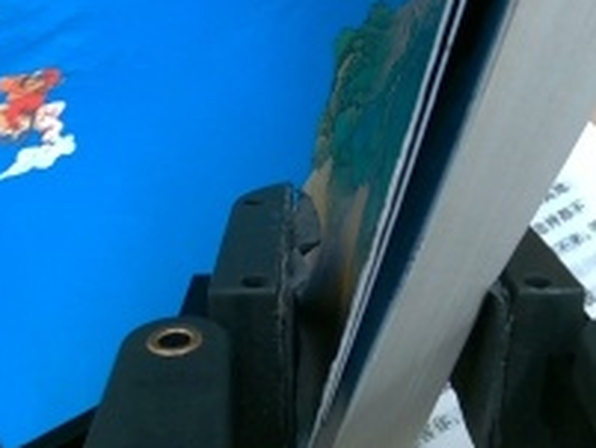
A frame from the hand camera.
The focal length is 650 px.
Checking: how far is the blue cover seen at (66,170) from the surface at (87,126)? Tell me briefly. Going straight from the blue cover seen at (66,170) to the surface at (87,126) covers 1.3 centimeters.
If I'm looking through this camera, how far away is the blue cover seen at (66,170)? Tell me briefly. The camera is separated from the blue cover seen at (66,170) by 16.1 centimeters.
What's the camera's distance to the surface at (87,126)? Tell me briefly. Relative to the camera, the surface at (87,126) sits at a depth of 16.6 centimeters.
